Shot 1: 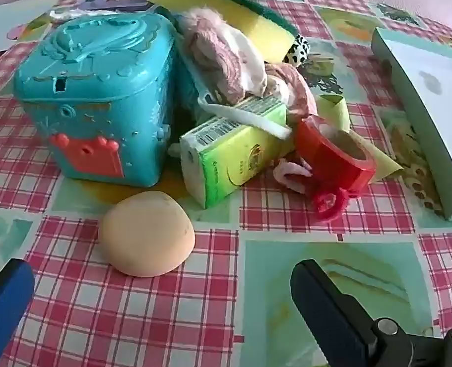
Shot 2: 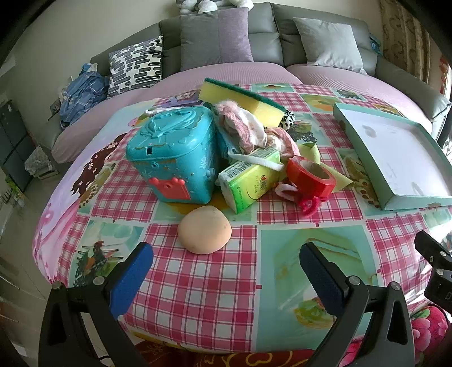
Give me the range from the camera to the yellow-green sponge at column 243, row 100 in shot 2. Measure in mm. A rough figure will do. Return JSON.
{"result_mm": 158}
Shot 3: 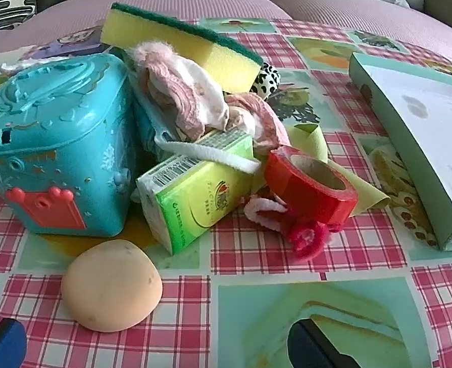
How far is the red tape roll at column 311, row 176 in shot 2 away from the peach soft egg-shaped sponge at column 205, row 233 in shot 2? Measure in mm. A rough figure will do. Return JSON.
{"result_mm": 108}
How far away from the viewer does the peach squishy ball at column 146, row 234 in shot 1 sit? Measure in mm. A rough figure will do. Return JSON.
{"result_mm": 148}
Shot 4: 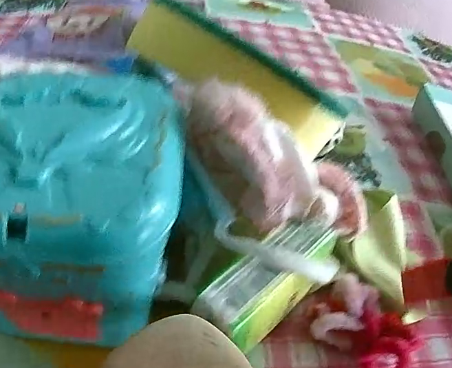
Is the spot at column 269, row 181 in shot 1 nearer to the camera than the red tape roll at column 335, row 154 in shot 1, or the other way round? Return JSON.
{"result": "red tape roll at column 335, row 154 in shot 1"}
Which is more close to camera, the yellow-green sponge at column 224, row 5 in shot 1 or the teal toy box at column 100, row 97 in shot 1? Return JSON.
{"result": "teal toy box"}
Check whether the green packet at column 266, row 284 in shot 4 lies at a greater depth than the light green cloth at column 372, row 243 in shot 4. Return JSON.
{"result": false}
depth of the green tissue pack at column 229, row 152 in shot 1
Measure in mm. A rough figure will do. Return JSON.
{"result_mm": 154}
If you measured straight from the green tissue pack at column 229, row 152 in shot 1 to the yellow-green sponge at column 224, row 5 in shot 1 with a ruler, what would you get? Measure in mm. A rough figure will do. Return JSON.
{"result_mm": 88}
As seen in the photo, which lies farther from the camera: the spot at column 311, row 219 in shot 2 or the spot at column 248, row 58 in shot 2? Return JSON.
{"result": "spot at column 248, row 58 in shot 2"}
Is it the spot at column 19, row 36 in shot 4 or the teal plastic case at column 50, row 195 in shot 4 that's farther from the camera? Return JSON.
{"result": "spot at column 19, row 36 in shot 4"}
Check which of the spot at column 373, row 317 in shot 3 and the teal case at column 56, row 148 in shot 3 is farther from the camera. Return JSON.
{"result": "spot at column 373, row 317 in shot 3"}
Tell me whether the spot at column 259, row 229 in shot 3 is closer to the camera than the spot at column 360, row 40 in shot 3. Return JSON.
{"result": true}
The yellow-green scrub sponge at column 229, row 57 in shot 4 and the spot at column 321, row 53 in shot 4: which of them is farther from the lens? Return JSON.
{"result": "spot at column 321, row 53 in shot 4"}
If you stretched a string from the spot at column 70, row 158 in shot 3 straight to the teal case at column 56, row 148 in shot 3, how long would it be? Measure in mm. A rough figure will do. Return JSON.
{"result_mm": 8}
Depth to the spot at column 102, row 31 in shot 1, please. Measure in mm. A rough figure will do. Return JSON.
{"result_mm": 138}
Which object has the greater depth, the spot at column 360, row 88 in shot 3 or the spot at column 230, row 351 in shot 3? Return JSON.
{"result": "spot at column 360, row 88 in shot 3"}
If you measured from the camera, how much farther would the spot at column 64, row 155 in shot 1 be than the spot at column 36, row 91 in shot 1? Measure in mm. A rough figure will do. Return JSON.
{"result_mm": 43}
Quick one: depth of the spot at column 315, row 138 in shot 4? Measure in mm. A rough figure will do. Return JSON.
{"result_mm": 162}
